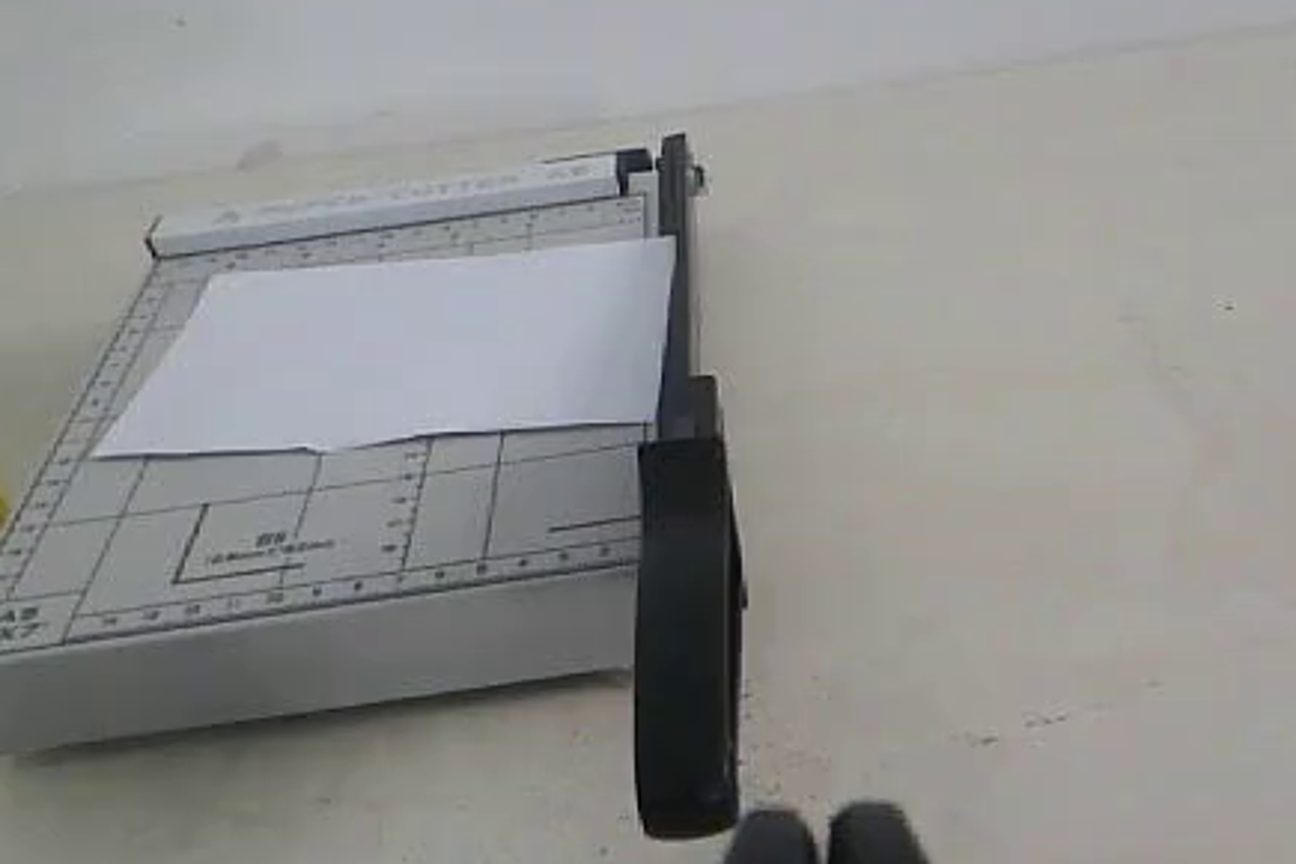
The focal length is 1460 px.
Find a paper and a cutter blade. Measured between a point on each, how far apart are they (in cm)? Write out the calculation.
Paper: pixel (400, 350), depth ≈ 44.7 cm
Cutter blade: pixel (686, 612), depth ≈ 28.8 cm
Gap across the image ≈ 12.4 cm
Depth gap = 44.7 - 28.8 = 15.9 cm
Total distance = sqrt(gap across the image^2 + depth gap^2) = sqrt(12.4^2 + 15.9^2) = 20.2 cm
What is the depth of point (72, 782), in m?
0.376
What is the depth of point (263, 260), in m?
0.505
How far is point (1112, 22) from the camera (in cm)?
64.0
